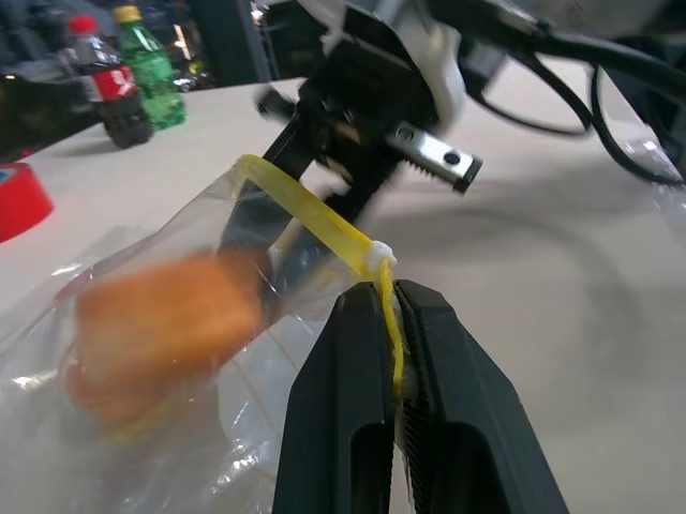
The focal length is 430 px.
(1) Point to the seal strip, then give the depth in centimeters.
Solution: x=321, y=220, 13 cm
